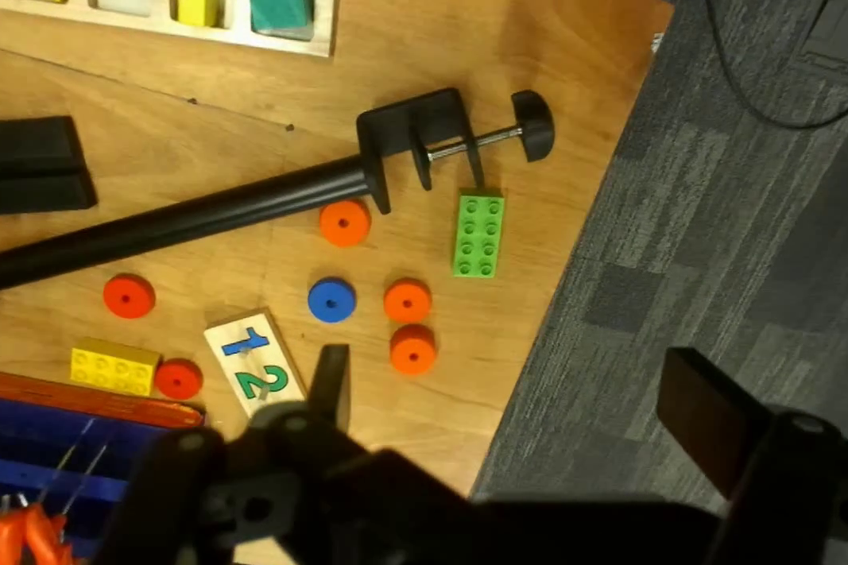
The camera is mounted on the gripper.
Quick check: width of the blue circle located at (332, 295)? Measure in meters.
~0.038 meters
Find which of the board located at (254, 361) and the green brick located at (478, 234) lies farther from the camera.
the board
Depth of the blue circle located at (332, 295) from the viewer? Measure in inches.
~17.9 inches
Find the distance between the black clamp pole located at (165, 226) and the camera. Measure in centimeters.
~39.7 centimeters
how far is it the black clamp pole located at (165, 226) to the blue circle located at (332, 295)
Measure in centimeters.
~13.0 centimeters
